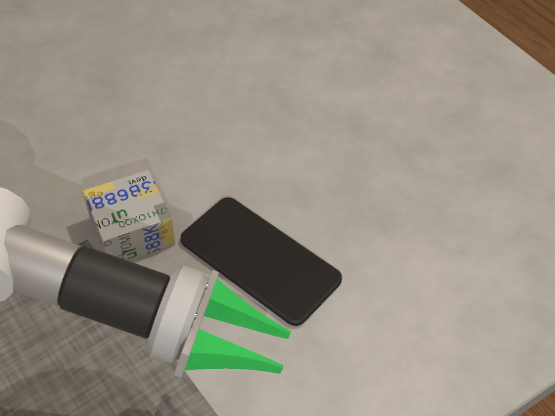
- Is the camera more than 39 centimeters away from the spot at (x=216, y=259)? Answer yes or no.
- yes
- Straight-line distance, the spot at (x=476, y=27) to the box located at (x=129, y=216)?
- 52.7 centimeters
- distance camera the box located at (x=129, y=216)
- 74.7 centimeters
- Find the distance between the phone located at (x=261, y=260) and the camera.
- 76.3 centimeters
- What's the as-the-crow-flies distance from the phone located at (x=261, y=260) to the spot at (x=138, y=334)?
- 21.1 centimeters
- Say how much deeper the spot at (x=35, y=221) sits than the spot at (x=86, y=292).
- 23.7 centimeters
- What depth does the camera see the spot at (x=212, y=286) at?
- 60.5 centimeters
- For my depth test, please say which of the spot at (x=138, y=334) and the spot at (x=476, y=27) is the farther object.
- the spot at (x=476, y=27)
